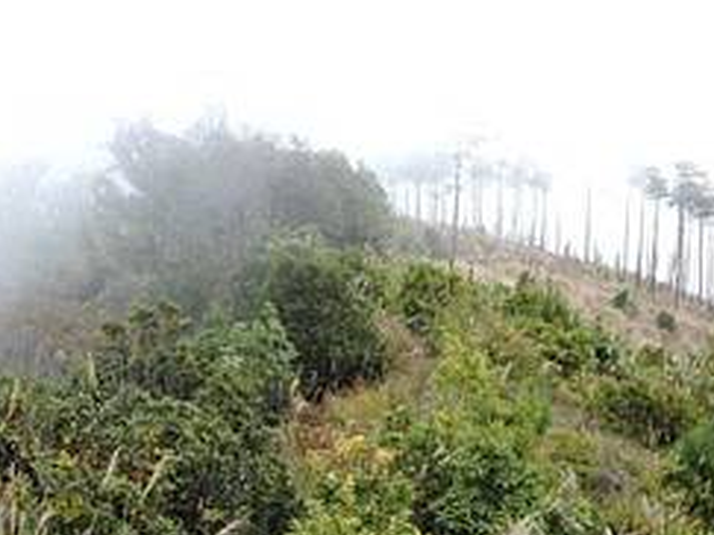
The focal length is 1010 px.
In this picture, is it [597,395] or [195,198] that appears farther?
[195,198]

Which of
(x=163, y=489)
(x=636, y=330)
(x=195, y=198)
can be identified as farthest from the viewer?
(x=636, y=330)

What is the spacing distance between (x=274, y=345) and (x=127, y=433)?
5.31 m

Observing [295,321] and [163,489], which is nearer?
[163,489]

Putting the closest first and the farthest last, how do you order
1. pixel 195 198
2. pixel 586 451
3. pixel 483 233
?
pixel 586 451
pixel 195 198
pixel 483 233

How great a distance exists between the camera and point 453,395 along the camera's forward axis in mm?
9448

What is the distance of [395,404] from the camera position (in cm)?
954

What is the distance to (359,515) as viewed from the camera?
5663 millimetres

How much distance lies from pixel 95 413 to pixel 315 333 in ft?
21.2

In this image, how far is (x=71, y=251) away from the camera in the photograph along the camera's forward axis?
3196 cm

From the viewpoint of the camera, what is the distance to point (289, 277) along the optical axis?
478 inches

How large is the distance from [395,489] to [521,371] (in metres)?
6.52

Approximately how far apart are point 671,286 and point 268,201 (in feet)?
169

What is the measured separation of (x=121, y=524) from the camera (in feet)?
14.4

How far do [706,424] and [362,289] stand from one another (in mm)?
6946

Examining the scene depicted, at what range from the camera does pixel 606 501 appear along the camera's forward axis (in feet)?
24.5

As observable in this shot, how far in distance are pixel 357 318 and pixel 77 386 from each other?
236 inches

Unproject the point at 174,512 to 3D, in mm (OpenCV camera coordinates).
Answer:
(-911, 1236, 5023)

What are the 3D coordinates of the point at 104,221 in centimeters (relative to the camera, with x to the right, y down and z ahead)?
(-767, -129, 3167)

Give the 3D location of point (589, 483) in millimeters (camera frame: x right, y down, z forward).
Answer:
(1888, 1758, 8023)

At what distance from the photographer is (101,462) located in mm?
4852

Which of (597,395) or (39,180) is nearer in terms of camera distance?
(597,395)

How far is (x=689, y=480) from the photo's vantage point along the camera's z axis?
272 inches
